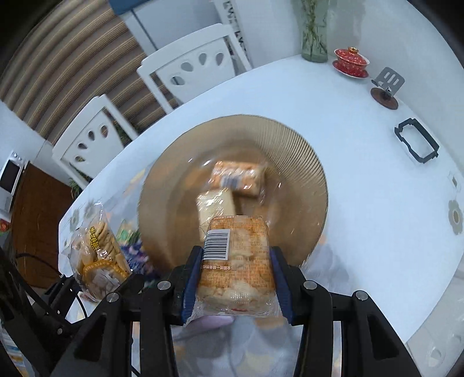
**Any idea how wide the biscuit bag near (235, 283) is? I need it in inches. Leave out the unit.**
1.6

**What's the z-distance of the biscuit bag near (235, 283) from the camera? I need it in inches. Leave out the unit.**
3.6

